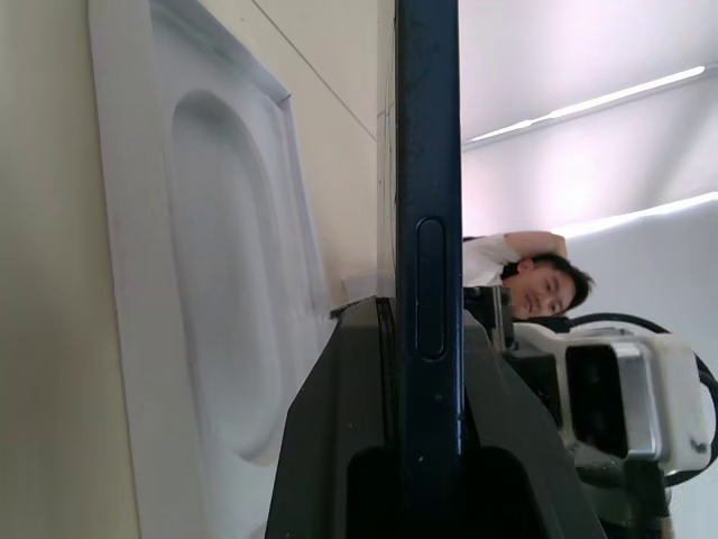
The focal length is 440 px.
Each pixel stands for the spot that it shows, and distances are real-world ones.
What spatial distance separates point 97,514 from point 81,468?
12mm

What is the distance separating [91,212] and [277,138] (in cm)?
14.6

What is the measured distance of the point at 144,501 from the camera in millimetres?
115

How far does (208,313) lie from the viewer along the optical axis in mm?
155

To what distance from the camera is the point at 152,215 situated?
0.14m

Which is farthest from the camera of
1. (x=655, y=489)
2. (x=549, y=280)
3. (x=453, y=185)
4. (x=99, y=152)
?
(x=549, y=280)

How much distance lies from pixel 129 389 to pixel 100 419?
11 mm

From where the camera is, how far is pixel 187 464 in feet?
0.42

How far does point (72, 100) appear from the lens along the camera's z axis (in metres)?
0.13

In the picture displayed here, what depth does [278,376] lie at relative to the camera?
0.19m

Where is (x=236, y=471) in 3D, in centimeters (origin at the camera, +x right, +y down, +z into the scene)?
(-4.1, 6.8, 14.8)

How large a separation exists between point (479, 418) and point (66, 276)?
0.10 meters

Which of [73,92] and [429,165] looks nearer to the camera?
[429,165]

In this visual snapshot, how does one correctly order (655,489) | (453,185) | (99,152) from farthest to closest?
(655,489), (99,152), (453,185)

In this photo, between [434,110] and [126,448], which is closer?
[434,110]

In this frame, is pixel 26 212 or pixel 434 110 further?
pixel 26 212

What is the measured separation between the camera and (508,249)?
114.4cm

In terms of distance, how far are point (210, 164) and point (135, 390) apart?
3.90 inches

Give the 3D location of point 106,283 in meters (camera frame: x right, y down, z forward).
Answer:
(-0.069, 0.004, 0.120)

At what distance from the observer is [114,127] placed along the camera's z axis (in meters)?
0.14

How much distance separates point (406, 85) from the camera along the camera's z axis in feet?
0.20

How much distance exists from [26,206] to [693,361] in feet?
0.70

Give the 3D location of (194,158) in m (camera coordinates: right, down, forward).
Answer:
(-0.064, -0.044, 0.172)
